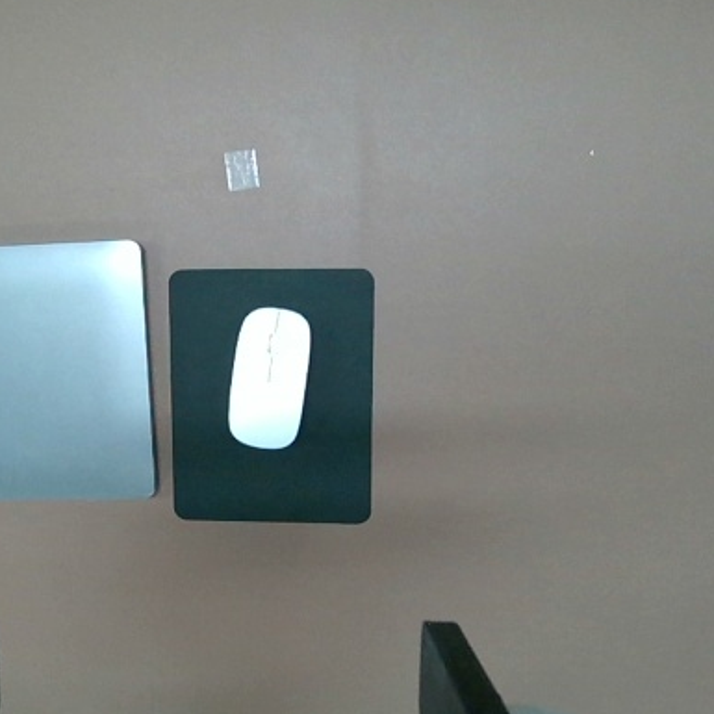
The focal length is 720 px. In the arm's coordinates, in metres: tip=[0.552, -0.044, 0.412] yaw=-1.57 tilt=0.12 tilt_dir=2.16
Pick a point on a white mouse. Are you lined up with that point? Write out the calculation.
White mouse: pixel (269, 381)
Where the gripper would land: (295, 364)
Error right in the picture ≈ -0.020 m
Error up in the picture ≈ -0.013 m
Picture right, in the arm's axes = (cos(yaw), sin(yaw)) = (cos(-1.57), sin(-1.57)) = (0.001, -1.000)
Picture up, in the arm's axes = (-sin(yaw), cos(yaw)) = (1.000, 0.001)
Move = error right × picture right + error up × picture up = -0.020 × (0.001, -1.000) + (-0.013) × (1.000, 0.001) = (-0.013, 0.020) m
New position = tip + move = (0.552, -0.044) + (-0.013, 0.020) = (0.539, -0.024) m
Length of the move = √((-0.013)² + 0.020²) = 0.024 m
Lined up (within 0.02 m)? 0.024 ≥ 0.02, so no
